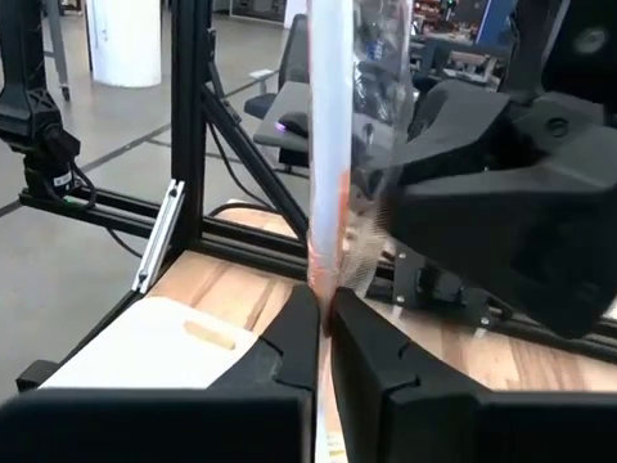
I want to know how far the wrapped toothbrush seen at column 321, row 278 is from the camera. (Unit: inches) 3.9 inches
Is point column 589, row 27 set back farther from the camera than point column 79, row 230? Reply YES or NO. NO
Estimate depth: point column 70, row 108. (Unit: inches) 133.7 inches
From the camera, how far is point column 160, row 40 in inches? 157.7 inches
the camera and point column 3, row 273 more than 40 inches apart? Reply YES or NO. YES
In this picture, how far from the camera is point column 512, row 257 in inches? 4.5 inches
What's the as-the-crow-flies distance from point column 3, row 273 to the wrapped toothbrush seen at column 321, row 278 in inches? 77.1 inches
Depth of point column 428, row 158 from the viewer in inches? 4.5 inches
